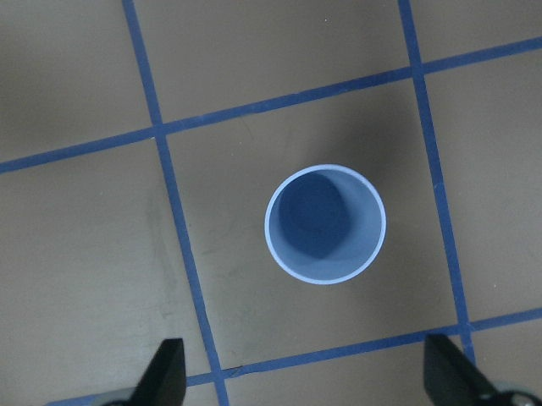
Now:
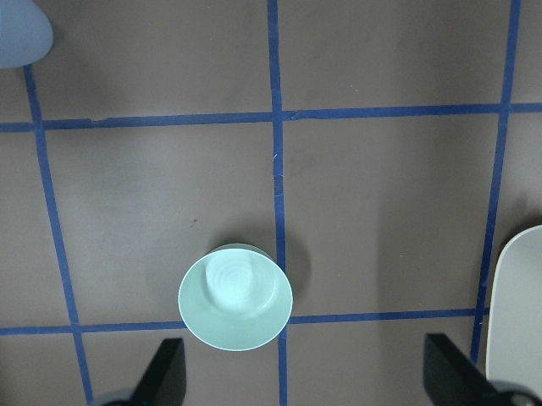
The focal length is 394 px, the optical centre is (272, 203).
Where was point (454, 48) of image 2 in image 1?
[390, 279]
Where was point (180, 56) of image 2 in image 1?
[110, 334]
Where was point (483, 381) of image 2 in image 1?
on the gripper
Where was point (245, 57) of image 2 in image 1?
[173, 324]
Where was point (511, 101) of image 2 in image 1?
[470, 320]
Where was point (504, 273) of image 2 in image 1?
out of view
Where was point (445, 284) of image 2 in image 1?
out of view
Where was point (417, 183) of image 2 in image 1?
out of view
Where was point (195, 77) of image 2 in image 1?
[127, 351]
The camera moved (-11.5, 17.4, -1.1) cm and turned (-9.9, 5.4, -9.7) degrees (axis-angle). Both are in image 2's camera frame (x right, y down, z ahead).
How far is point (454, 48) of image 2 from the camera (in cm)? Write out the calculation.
Same point in image 1: (390, 279)
Lens distortion: small
Corrected for the turn = (390, 279) rotated by (9.9, -5.4, 9.7) degrees = (340, 224)
Shift in y = 224 - 48 = 176 px
Pixels from centre = 224 - 203 = 21 px
Depth = (focal length · move down - pixels from centre · move ahead) / shift = (394 · 17.4 - 21 · (-1.1)) / 176 = (6855.6 - (-23.1)) / 176 = 6878.7 / 176 = 39.1 cm
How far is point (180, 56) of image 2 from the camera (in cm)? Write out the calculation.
Same point in image 1: (110, 334)
Lens distortion: small
Corrected for the turn = (110, 334) rotated by (9.9, -5.4, 9.7) degrees = (57, 234)
Shift in y = 234 - 56 = 178 px
Pixels from centre = 234 - 203 = 31 px
Depth = (focal length · move down - pixels from centre · move ahead) / shift = (394 · 17.4 - 31 · (-1.1)) / 178 = (6855.6 - (-34.1)) / 178 = 6889.7 / 178 = 38.7 cm
